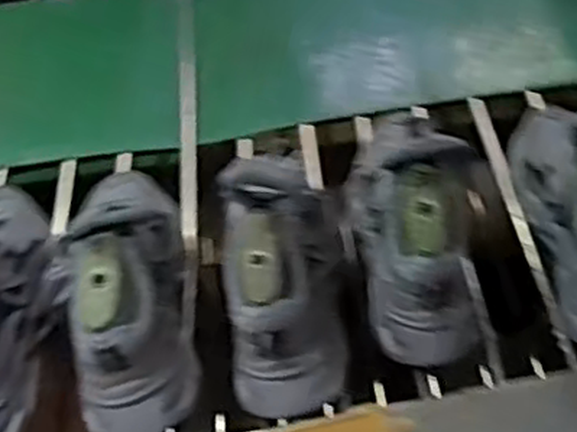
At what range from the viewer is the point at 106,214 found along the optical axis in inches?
29.19

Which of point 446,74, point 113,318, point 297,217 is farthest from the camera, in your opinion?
point 446,74

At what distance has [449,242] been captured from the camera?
71.9 centimetres

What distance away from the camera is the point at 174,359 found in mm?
739

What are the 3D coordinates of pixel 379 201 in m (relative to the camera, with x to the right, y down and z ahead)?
(0.090, -0.014, 0.815)

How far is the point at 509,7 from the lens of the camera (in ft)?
3.837

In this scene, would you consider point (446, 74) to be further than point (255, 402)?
Yes

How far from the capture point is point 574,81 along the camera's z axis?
1.032 meters

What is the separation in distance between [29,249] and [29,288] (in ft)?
0.167

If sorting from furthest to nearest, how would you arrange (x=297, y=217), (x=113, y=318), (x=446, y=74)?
(x=446, y=74) > (x=297, y=217) > (x=113, y=318)

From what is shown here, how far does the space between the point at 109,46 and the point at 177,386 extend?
706 millimetres

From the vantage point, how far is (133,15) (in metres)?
1.307

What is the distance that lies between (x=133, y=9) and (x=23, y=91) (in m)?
0.205

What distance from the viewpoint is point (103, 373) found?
0.727m

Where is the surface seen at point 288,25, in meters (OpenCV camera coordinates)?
(0.002, -0.278, 1.212)

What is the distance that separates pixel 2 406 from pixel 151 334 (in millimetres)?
157

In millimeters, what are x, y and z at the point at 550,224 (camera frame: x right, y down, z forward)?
(266, 9, 828)

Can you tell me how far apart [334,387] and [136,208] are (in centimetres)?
23.7

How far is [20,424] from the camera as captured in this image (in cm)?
79.0

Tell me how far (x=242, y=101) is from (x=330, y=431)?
1.717 ft

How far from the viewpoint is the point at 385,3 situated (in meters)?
1.240
